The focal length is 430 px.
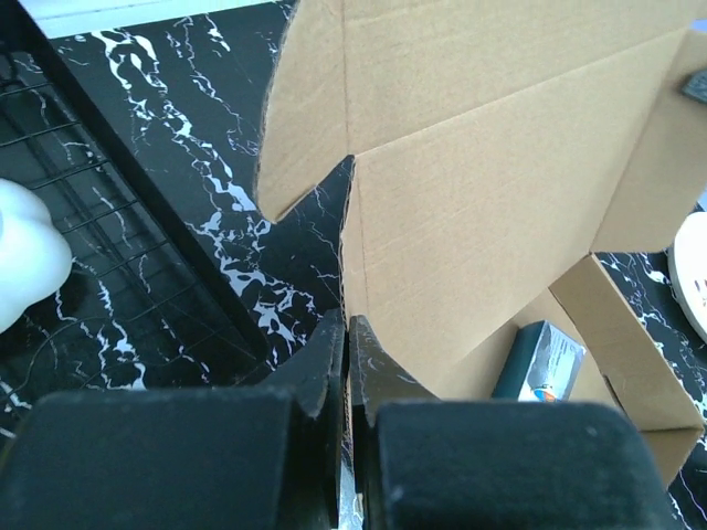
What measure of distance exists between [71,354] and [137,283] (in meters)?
0.060

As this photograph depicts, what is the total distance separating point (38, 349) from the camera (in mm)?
264

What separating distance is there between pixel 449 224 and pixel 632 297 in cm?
39.4

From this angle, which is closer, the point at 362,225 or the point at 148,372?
the point at 362,225

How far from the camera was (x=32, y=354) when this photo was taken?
26.3 centimetres

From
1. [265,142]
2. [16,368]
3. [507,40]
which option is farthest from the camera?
[16,368]

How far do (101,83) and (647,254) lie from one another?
59.9 cm

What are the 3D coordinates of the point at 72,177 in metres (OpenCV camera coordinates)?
(-0.202, -0.066, 0.305)

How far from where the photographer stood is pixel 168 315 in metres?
0.299

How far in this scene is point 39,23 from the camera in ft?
1.082

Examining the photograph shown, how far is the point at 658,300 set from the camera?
498 millimetres

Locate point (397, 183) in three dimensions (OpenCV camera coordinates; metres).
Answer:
(0.016, -0.032, 0.163)

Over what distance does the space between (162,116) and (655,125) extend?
36.1 cm

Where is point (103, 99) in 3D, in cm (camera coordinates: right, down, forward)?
(-19.6, -13.2, 33.1)

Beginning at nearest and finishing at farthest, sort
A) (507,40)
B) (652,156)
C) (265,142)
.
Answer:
1. (265,142)
2. (507,40)
3. (652,156)

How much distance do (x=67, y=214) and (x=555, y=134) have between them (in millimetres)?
313

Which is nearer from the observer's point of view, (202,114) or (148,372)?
(148,372)

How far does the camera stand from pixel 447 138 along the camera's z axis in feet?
0.551

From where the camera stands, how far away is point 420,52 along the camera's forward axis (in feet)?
0.447

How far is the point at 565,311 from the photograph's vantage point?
43.3cm

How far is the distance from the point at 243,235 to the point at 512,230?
200mm

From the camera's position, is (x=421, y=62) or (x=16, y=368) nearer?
(x=421, y=62)

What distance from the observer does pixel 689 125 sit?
0.912ft
